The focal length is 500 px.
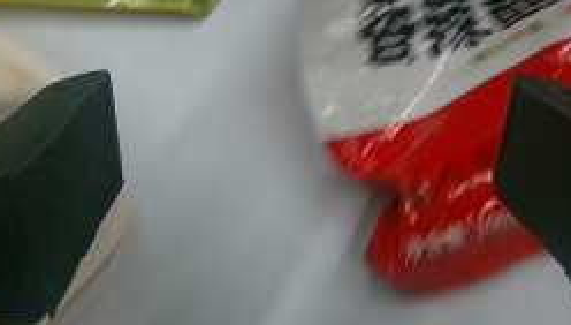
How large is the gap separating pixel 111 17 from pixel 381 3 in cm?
12.9

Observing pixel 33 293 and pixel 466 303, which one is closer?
pixel 33 293

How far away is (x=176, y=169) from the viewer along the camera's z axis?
7.27 inches

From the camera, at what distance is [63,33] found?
0.225 m

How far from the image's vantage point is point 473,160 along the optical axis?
0.152 meters

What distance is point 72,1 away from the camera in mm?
220

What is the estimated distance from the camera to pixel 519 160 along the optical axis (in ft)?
0.312

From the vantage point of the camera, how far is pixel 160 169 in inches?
7.28

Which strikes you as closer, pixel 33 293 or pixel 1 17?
pixel 33 293

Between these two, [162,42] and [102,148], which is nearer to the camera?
[102,148]

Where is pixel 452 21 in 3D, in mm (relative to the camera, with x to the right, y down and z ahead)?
(59, -50, 174)

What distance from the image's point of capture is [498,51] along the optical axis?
167 millimetres

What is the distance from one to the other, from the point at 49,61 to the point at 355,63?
5.40 inches

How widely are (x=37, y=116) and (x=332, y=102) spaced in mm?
103

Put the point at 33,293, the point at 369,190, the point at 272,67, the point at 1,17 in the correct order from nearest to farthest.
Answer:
1. the point at 33,293
2. the point at 369,190
3. the point at 272,67
4. the point at 1,17

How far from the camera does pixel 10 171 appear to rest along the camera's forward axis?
67mm

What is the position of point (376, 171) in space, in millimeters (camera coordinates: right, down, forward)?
(29, 3, 160)

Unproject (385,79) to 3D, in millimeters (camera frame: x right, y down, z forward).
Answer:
(34, -28, 168)

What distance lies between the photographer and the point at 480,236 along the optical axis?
0.149 m

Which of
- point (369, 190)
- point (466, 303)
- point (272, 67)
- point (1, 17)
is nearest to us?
point (466, 303)

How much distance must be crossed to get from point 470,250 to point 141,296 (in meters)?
0.102

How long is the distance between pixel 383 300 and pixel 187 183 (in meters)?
0.078

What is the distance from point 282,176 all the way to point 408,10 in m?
0.074
